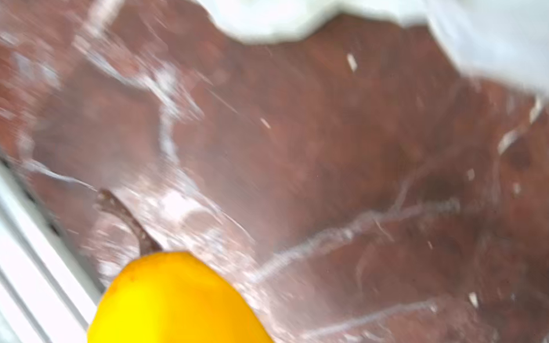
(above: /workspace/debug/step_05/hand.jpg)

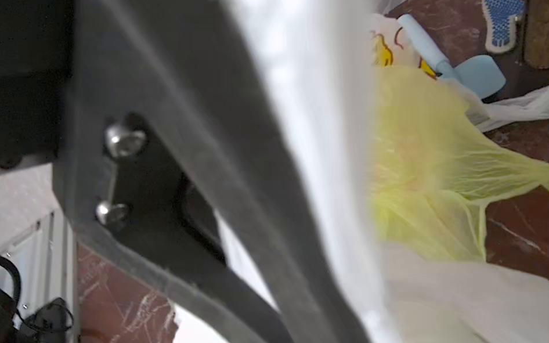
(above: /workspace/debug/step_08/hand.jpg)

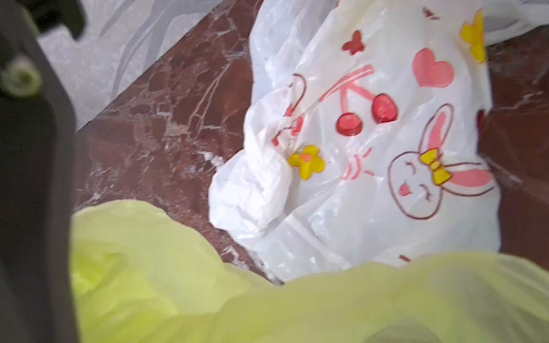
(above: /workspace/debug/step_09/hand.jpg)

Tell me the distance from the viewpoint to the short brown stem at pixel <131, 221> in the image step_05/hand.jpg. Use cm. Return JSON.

{"value_cm": 22.3}

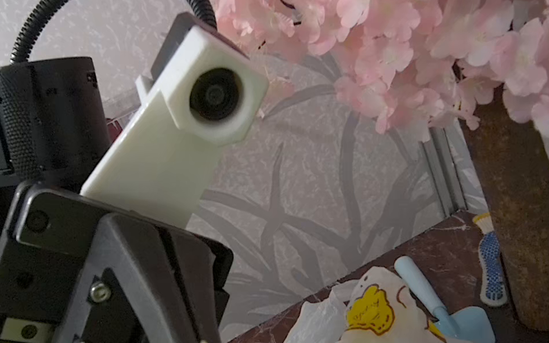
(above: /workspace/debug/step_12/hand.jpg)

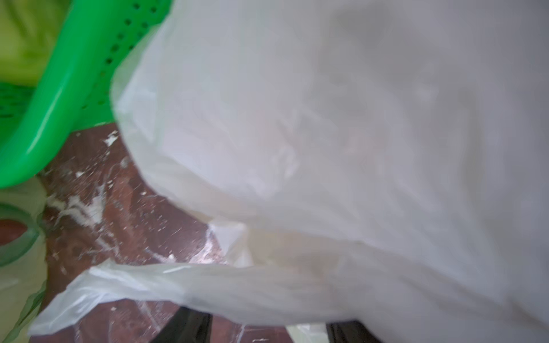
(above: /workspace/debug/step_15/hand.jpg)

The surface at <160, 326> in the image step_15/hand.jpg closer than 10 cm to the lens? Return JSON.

{"value": false}

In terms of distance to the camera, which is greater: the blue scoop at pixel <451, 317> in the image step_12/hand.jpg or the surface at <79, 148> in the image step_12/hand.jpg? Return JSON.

{"value": "blue scoop at pixel <451, 317> in the image step_12/hand.jpg"}

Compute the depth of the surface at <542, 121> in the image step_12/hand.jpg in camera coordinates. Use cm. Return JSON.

{"value_cm": 23.9}

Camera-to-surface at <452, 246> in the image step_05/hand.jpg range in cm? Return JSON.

{"value_cm": 19.4}

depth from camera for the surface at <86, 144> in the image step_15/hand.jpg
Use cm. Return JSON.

{"value_cm": 18.5}

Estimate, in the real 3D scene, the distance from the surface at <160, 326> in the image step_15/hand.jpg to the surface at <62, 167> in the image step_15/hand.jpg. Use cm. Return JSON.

{"value_cm": 18.7}

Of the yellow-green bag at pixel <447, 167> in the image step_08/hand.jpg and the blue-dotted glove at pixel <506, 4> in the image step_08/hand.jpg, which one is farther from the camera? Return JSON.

{"value": "blue-dotted glove"}

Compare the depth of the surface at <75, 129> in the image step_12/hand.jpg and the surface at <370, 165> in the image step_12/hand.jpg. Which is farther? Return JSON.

{"value": "surface at <370, 165> in the image step_12/hand.jpg"}

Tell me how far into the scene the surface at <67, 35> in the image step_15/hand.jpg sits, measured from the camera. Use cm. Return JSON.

{"value_cm": 7.5}

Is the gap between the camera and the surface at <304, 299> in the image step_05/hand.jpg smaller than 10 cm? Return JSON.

{"value": false}

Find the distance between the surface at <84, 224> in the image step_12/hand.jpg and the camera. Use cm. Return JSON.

{"value_cm": 13.5}

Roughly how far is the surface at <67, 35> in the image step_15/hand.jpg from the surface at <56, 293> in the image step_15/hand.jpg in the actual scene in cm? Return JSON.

{"value_cm": 28.2}

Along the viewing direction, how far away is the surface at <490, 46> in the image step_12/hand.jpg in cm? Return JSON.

{"value_cm": 28.9}

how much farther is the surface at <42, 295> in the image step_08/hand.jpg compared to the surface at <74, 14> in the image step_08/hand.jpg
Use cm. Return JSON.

{"value_cm": 44.1}

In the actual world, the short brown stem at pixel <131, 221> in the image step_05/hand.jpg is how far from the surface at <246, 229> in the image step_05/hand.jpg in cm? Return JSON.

{"value_cm": 7.1}

